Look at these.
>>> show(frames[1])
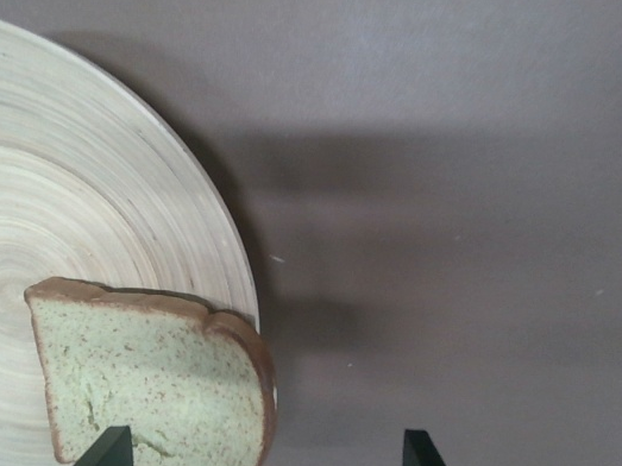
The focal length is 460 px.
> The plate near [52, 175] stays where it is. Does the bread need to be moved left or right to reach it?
Left
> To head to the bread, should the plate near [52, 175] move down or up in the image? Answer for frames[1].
Down
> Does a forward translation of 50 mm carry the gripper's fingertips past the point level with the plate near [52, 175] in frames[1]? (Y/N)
N
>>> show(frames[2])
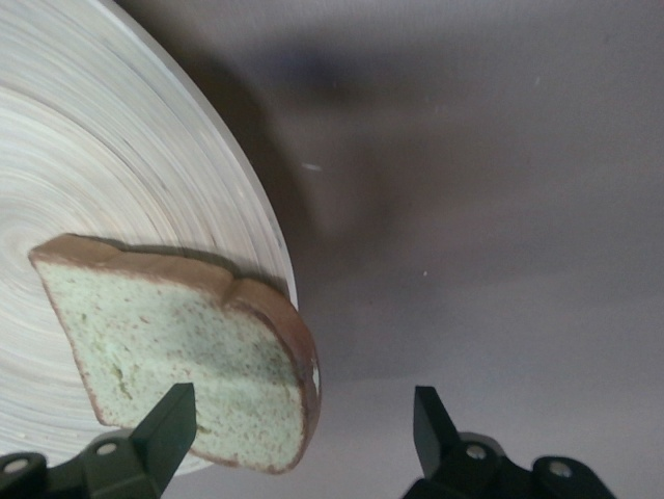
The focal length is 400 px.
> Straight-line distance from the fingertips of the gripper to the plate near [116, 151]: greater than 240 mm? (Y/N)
N
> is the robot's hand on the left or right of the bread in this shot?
Right
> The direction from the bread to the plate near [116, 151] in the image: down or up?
Up
